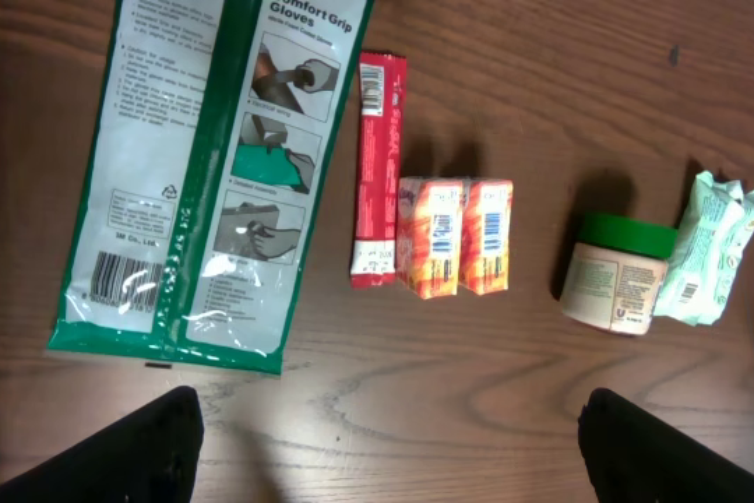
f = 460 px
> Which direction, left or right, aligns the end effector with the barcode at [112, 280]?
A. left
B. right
A
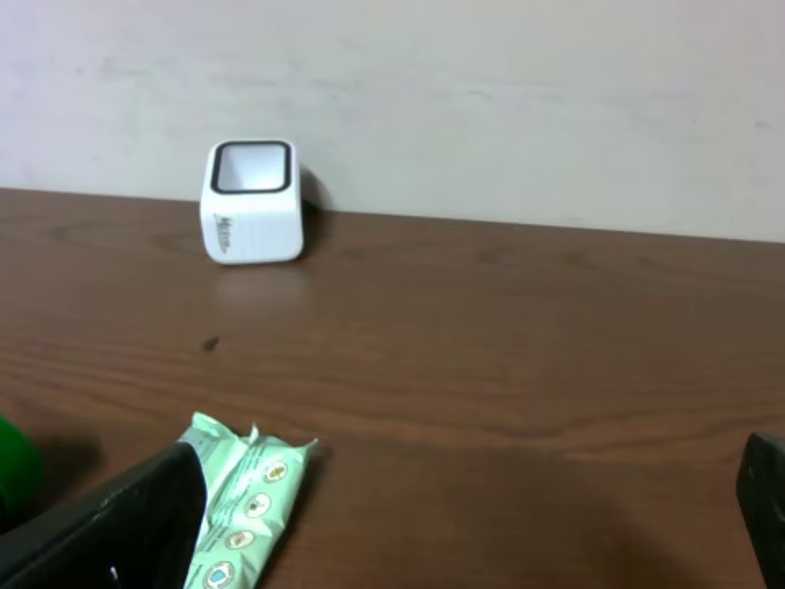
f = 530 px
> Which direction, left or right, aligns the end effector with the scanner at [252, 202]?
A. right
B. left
B
